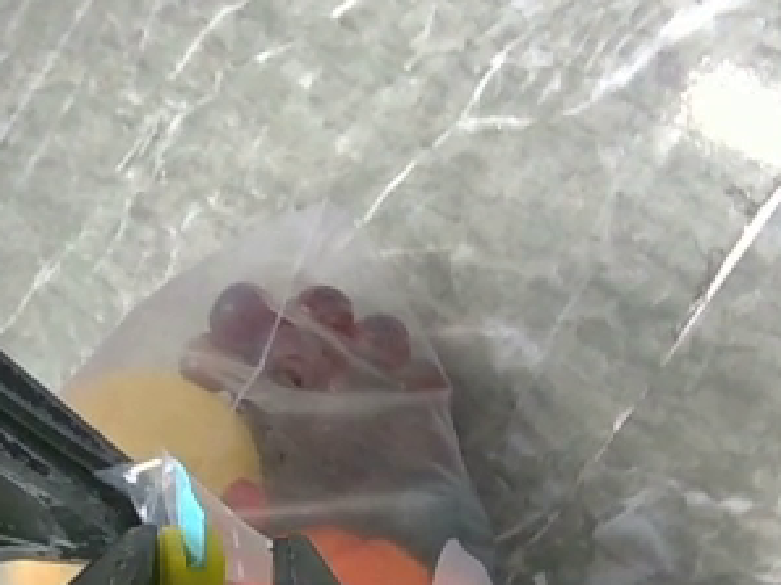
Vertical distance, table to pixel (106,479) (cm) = 19.0
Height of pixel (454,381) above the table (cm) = 0.0
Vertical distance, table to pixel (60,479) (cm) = 19.8
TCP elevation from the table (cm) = 18.9
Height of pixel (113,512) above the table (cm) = 19.1
